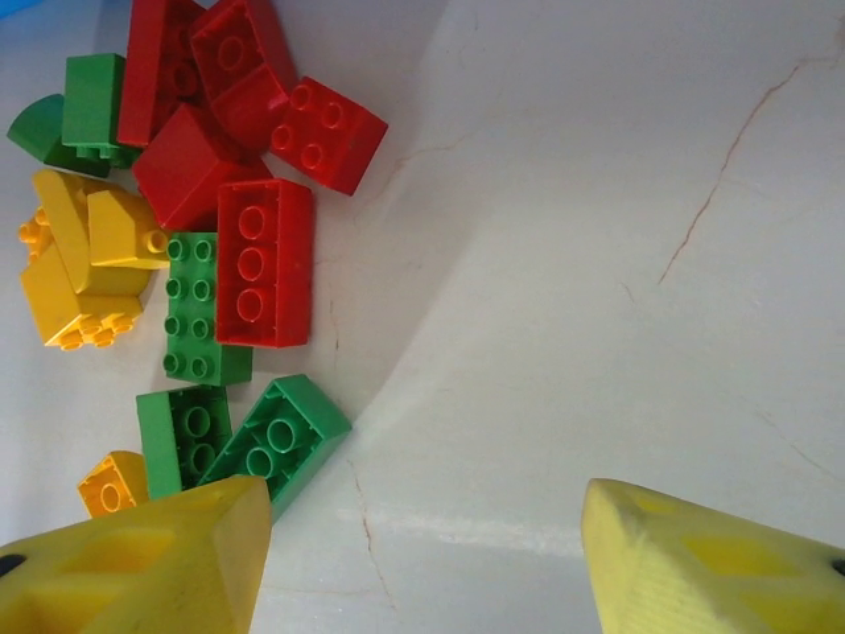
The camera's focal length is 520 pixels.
Question: Would you be wrong to say the red lego at <264, 259> is in neither the centre nor the left of the picture?
Answer: Yes

Question: If a scanner read this picture from top to bottom, which of the green lego at <275, 436> or the red lego at <264, 259> would get scanned first?
Answer: The red lego

Question: Measuring x from the photo's centre, increasing to the left, is the red lego at <264, 259>'s horizontal error positive or negative?
Answer: Positive

